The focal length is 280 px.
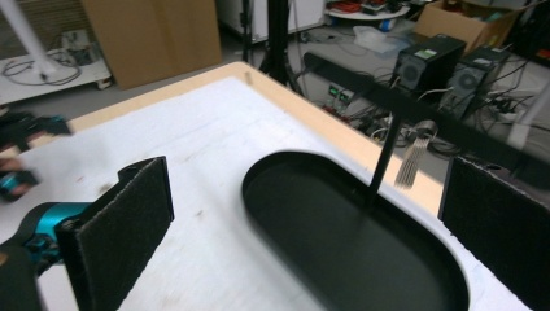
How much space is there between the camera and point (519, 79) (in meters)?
1.894

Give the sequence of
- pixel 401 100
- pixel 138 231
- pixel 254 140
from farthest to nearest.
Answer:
1. pixel 254 140
2. pixel 401 100
3. pixel 138 231

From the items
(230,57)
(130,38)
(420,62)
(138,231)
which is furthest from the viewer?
(230,57)

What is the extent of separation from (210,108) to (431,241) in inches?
17.27

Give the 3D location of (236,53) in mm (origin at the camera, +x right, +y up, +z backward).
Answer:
(-293, 785, -2179)

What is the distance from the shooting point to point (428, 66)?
1.392m

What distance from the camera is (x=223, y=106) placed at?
56.8cm

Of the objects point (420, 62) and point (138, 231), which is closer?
point (138, 231)

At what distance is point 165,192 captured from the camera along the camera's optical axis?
0.090 meters

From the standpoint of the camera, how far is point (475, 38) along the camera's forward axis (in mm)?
1913

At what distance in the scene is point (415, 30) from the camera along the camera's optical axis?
2.337 metres

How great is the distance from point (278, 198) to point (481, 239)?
0.330m

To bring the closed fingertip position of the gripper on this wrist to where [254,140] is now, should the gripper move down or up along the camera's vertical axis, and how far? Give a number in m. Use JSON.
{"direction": "up", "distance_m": 0.032}

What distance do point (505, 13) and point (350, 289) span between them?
2.495 metres

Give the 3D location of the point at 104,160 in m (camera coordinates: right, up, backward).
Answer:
(-0.281, -0.008, -0.463)

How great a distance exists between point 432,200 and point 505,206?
1.303 feet

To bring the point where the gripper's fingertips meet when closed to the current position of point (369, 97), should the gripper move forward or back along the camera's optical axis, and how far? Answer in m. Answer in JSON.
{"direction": "forward", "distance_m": 0.162}

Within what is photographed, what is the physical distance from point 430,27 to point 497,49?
2.794ft

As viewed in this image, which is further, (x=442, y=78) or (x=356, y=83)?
(x=442, y=78)

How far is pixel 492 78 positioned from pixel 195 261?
1713 millimetres

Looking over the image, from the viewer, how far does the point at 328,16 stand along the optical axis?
8.642 ft

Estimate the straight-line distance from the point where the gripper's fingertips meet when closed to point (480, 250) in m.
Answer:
0.063

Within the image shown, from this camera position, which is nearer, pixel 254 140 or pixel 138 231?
pixel 138 231

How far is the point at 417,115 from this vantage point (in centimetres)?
24.7

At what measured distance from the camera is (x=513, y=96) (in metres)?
1.670

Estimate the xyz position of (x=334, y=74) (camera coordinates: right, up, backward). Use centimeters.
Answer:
(6.2, 8.4, -29.4)

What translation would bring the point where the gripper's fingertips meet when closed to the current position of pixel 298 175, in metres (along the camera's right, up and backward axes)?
(0.028, -0.025, -0.320)
